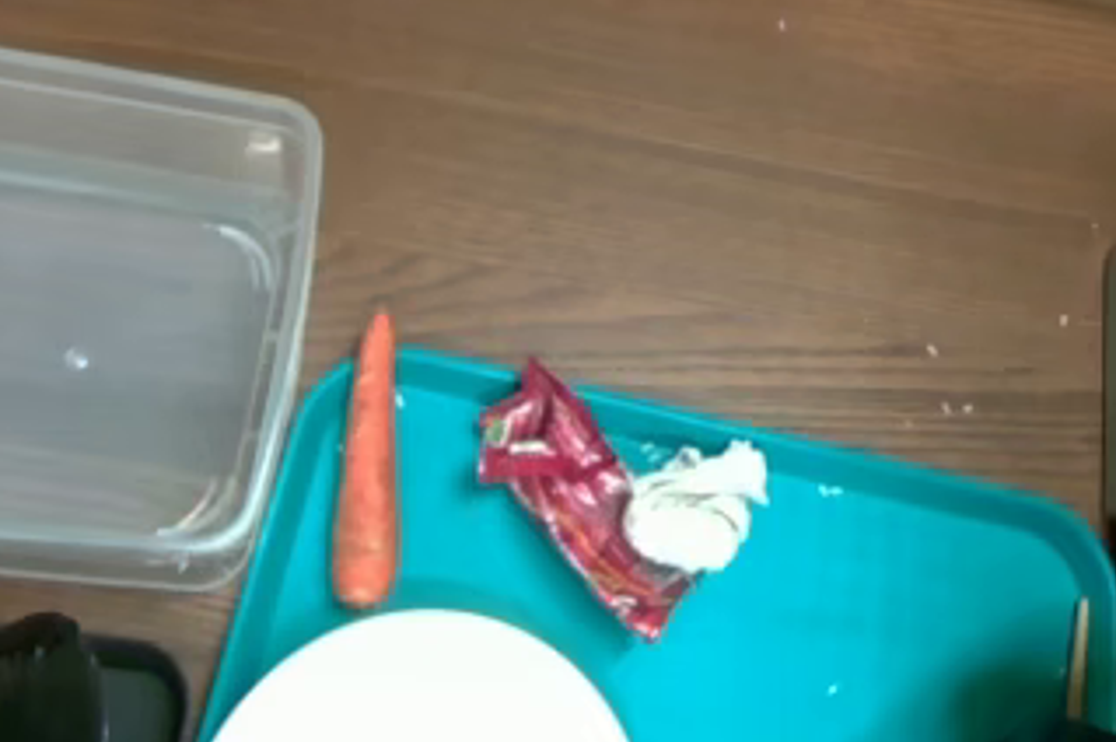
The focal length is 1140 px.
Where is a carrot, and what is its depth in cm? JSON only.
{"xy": [365, 540], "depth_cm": 48.0}
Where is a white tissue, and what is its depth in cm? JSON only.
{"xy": [697, 495], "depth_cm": 52.0}
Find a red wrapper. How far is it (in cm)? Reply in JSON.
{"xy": [551, 453], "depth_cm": 51.0}
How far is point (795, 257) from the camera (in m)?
0.62
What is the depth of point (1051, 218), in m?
0.67
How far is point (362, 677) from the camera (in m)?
0.47
